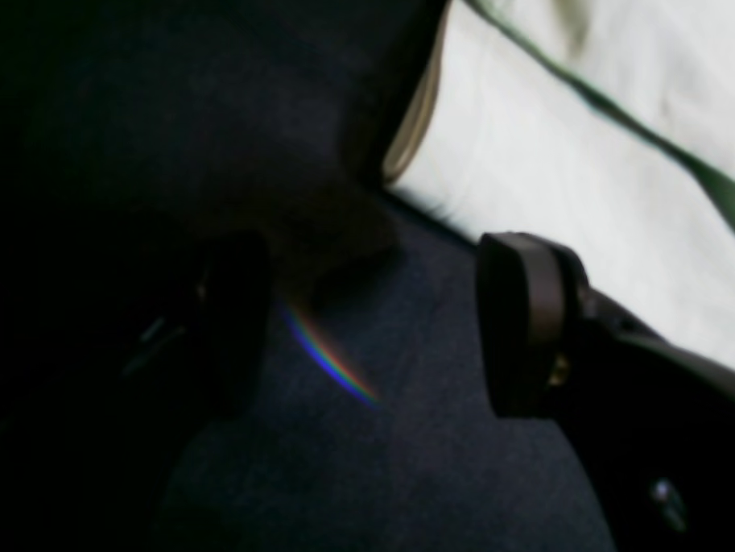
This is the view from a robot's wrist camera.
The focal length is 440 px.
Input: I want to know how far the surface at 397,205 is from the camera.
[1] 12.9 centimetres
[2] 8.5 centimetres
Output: [1] 12.9 centimetres
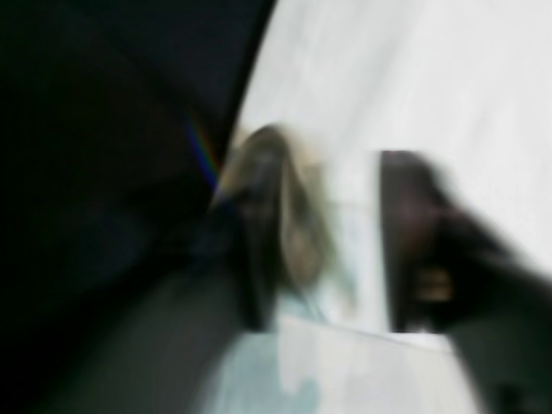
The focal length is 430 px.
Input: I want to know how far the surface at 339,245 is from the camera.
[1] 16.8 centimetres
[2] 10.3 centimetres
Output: [1] 16.8 centimetres
